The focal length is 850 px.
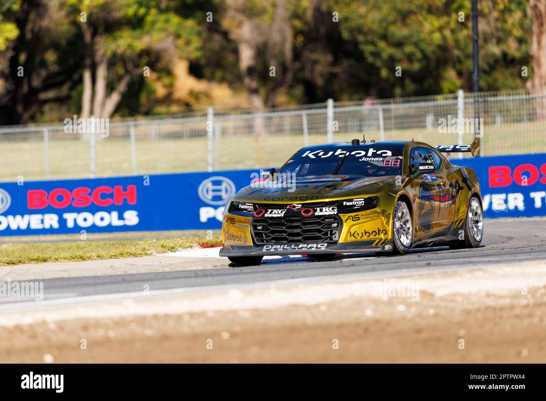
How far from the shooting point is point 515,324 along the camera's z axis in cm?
721

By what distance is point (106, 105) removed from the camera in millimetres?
48094

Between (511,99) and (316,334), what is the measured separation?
14.8m

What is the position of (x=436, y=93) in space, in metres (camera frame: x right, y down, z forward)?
(10.45, -6.87, 54.25)

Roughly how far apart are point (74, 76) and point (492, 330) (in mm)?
56893

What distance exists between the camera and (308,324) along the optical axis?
277 inches

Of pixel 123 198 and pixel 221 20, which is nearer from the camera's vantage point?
pixel 123 198

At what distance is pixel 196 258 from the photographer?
12406 millimetres

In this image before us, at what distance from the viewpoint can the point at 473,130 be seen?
20.7 metres

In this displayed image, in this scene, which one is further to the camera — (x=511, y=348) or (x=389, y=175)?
(x=389, y=175)

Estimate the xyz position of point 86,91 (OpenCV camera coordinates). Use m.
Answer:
(-10.32, -6.04, 46.94)

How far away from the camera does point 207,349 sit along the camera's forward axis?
6469 mm

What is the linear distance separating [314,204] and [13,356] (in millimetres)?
4340

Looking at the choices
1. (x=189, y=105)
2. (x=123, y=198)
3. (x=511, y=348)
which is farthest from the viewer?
(x=189, y=105)

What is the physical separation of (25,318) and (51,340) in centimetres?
34

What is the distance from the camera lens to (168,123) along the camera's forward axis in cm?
2292

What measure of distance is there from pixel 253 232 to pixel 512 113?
1229 cm

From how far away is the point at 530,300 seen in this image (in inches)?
306

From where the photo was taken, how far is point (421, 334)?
22.4ft

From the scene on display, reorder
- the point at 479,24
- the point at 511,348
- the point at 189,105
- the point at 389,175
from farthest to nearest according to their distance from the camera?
the point at 189,105 → the point at 479,24 → the point at 389,175 → the point at 511,348

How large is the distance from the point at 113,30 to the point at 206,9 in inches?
268

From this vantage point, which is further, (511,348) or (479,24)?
(479,24)

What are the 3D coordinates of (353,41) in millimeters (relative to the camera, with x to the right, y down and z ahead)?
(5352, -10550, 56062)
